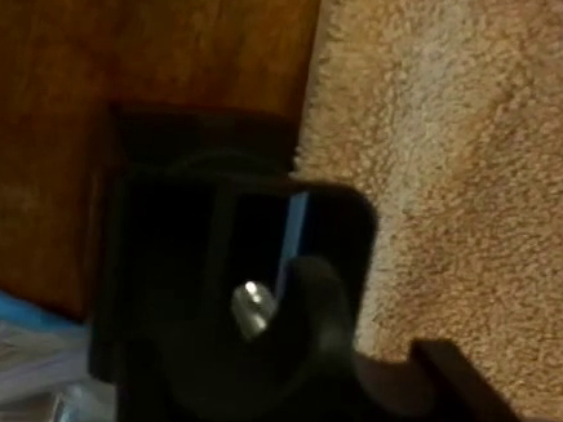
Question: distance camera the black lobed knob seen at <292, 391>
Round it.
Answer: 0.15 metres.

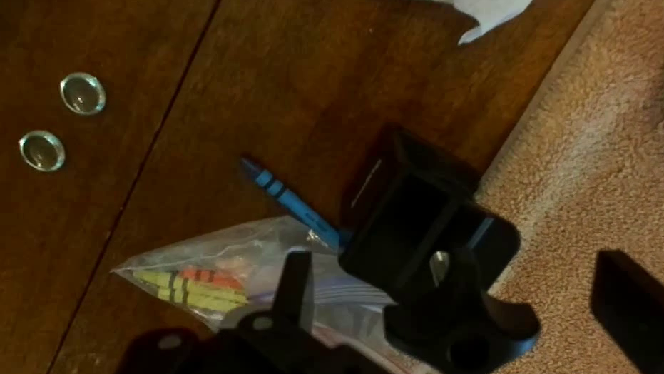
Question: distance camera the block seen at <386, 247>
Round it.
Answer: 0.19 metres.

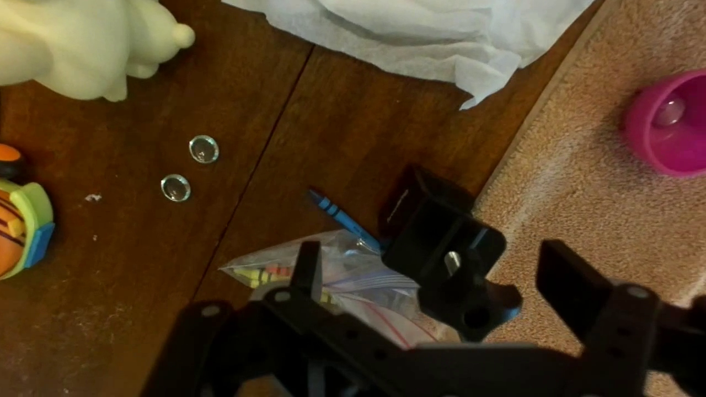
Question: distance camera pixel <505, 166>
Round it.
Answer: 0.26 metres.

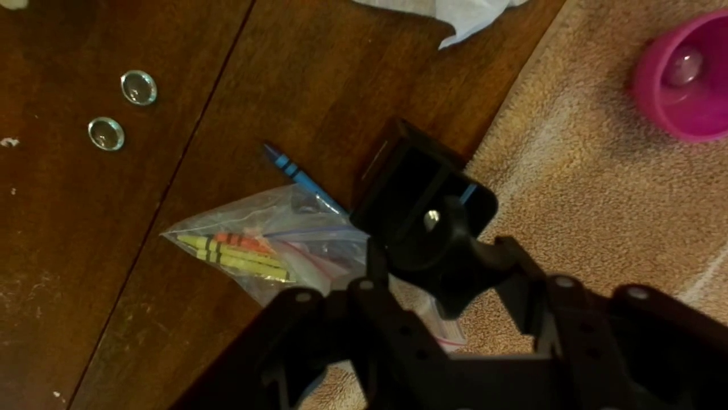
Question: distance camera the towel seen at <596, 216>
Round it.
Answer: 0.25 metres.

